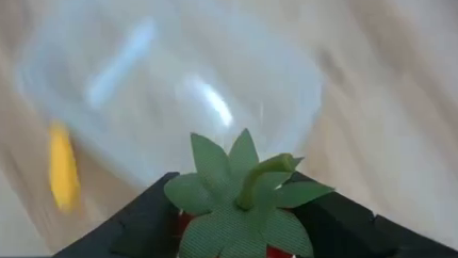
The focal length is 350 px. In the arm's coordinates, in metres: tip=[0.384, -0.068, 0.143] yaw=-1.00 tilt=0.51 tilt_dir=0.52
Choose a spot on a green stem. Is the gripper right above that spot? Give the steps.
Green stem: pixel (281, 163)
Where the gripper would land: (232, 183)
Gap right in the picture ≈ 0.010 m
Gap up in the picture ≈ 0.006 m
Picture right, in the arm's axes = (cos(yaw), sin(yaw)) = (cos(-1.00), sin(-1.00)) = (0.540, -0.841)
Picture up, in the arm's axes = (-sin(yaw), cos(yaw)) = (0.841, 0.540)
Move = gap right · picture right + gap up · picture up = 0.010 · (0.540, -0.841) + 0.006 · (0.841, 0.540) = (0.010, -0.005) m
New position = tip + move = (0.384, -0.068) + (0.010, -0.005) = (0.394, -0.073) m
Length of the move = √(0.010² + (-0.005)²) = 0.011 m
Lined up (within 0.02 m)? 0.011 < 0.02, so yes
